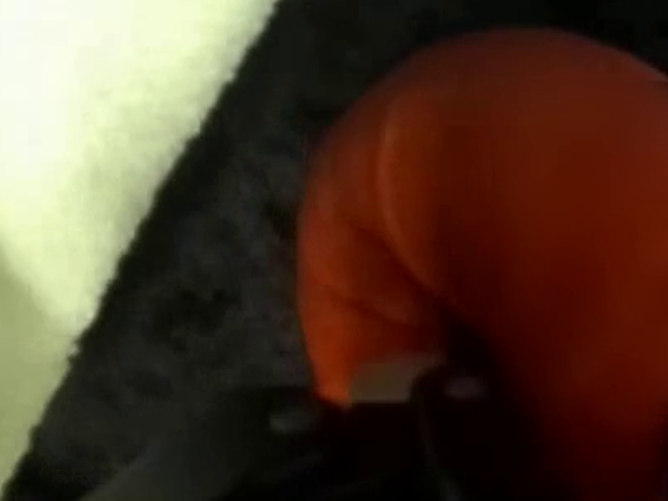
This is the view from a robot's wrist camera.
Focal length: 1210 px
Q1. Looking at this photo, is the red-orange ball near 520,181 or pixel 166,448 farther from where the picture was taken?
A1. The red-orange ball near 520,181.

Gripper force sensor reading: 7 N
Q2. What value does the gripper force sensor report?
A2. The sensor reports 7 N.

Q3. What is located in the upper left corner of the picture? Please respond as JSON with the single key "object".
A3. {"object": "pale, fuzzy-edged material resembling a cloth or towel"}

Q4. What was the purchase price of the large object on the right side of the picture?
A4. The price cannot be determined from the photo.

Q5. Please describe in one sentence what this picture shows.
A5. The picture shows a dim, blurry close-up of a rounded, creased red-orange object on a dark surface, with dark gripper fingers at the bottom and a pale, fuzzy-edged material on the left.

